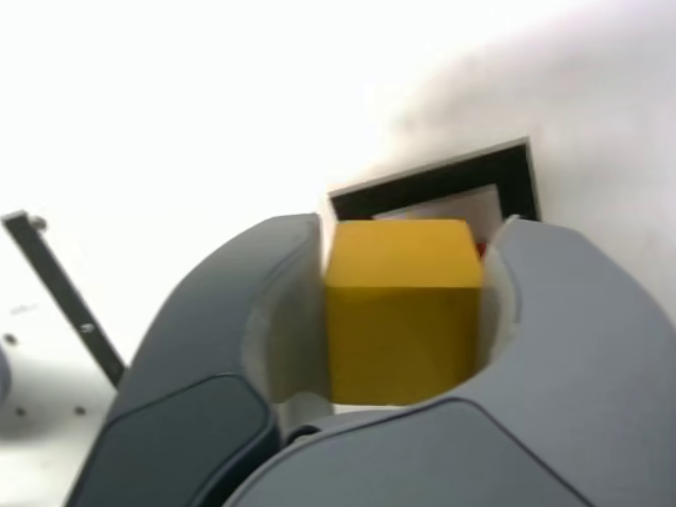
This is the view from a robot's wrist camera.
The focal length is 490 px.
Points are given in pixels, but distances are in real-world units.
What is the Euclidean distance between point (381, 54) and point (84, 271)? No need to be exact.
21 centimeters.
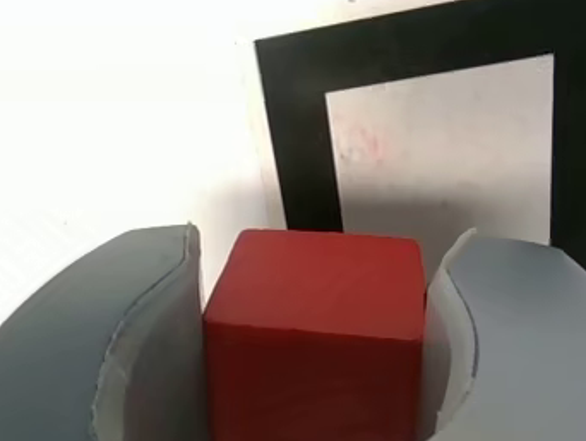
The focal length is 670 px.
What is the Euclidean distance between point (358, 122) and point (45, 151)? No need to be exact.
10 centimeters.
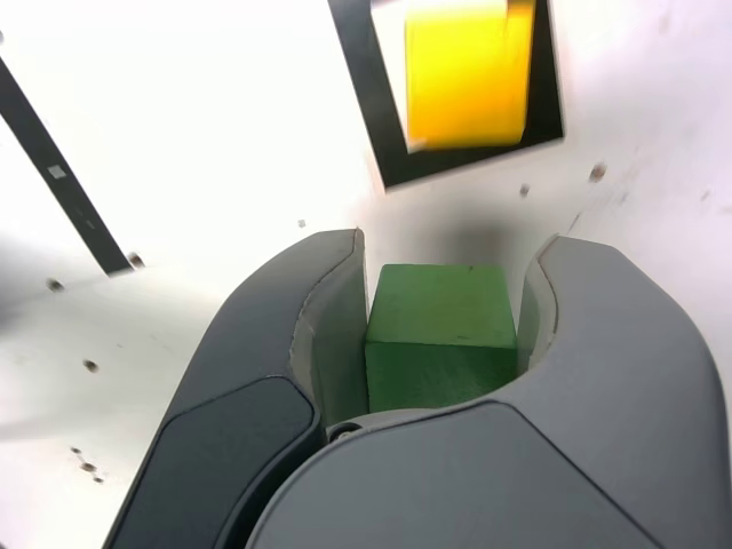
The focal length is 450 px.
What is the Euclidean distance between point (205, 159) and point (189, 204)? No need to be exact.
3 centimeters.
